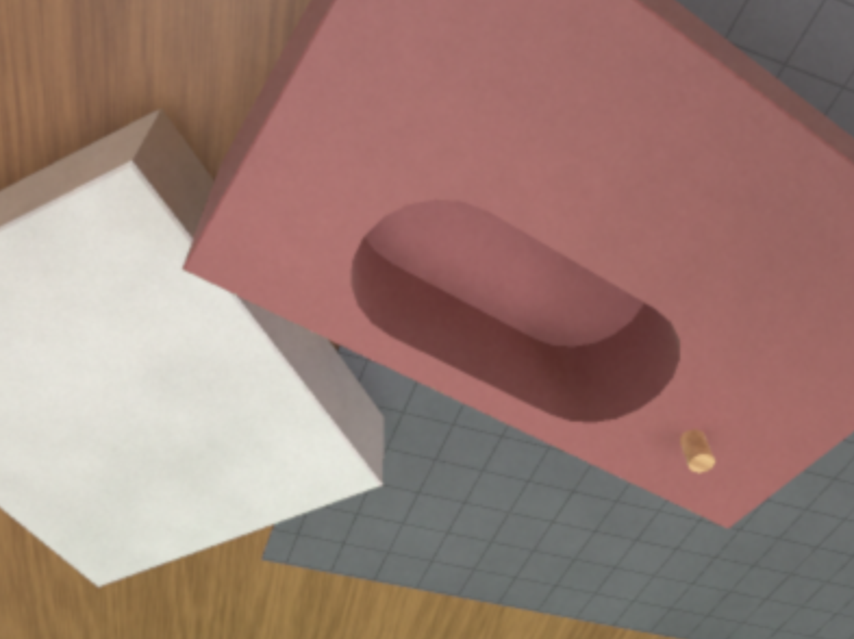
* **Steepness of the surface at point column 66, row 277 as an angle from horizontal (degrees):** 0
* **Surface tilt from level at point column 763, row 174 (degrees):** 0
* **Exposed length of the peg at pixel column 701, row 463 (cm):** 0.9
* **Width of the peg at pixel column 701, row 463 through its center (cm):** 0.7
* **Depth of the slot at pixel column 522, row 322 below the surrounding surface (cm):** 3.2
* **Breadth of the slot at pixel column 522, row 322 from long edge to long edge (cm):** 4.0
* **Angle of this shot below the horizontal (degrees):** 53
